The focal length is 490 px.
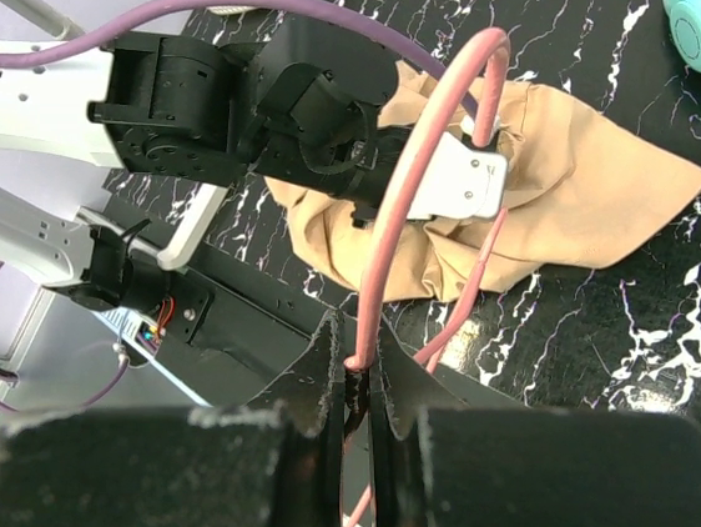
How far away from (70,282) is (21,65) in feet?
1.01

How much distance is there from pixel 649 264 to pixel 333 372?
355 mm

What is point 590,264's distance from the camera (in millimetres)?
377

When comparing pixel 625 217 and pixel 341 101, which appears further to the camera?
pixel 625 217

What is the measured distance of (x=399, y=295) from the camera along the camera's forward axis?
0.44 metres

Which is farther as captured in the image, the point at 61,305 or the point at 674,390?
the point at 61,305

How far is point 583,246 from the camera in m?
0.38

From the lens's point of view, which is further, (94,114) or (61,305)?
(61,305)

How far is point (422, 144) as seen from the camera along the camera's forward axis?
95 mm

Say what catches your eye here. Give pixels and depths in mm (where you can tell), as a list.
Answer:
- hanger [392, 204]
- t-shirt [571, 204]: 384 mm

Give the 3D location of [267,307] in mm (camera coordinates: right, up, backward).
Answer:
(-95, -51, -563)

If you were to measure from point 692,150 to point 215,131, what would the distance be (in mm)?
360

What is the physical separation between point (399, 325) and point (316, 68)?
0.912ft

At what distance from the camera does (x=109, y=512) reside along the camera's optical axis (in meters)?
0.03

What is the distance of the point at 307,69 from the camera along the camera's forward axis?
24.7cm

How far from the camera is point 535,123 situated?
0.38 meters

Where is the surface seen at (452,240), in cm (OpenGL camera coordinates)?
(8.5, 1.9, -40.7)

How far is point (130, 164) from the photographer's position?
0.30 m
